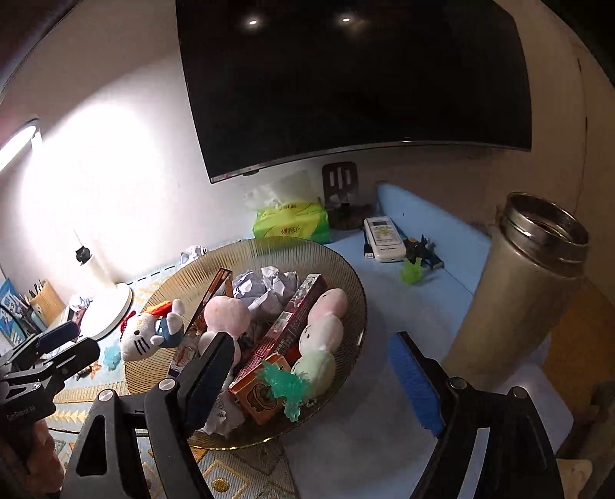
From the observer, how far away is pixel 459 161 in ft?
1.64

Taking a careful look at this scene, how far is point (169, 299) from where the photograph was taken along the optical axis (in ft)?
0.93

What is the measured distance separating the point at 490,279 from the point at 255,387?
192 millimetres

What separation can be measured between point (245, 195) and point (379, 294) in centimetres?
31.3

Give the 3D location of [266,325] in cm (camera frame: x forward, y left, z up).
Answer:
(24.8, 4.6, -5.7)

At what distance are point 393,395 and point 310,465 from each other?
0.10 metres

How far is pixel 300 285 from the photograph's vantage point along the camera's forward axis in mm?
278

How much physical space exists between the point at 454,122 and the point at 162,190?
606 millimetres

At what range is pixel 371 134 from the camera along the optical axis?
0.33 m

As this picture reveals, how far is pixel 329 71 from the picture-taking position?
10.02 inches

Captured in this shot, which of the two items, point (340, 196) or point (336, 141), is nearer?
point (336, 141)

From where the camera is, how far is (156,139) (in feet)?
1.04

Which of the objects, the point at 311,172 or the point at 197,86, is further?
the point at 311,172

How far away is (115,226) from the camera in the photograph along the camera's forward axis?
1.218 feet

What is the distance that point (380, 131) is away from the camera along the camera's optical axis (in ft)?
1.09

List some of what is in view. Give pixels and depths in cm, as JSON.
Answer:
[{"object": "orange box", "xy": [253, 395], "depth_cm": 17.5}, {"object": "blue mat", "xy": [434, 276], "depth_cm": 31.6}, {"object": "stacked plush", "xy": [321, 338], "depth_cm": 18.9}]

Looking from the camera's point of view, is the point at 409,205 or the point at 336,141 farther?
the point at 409,205

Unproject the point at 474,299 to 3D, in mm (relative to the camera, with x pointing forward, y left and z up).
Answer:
(141, -118, -20)
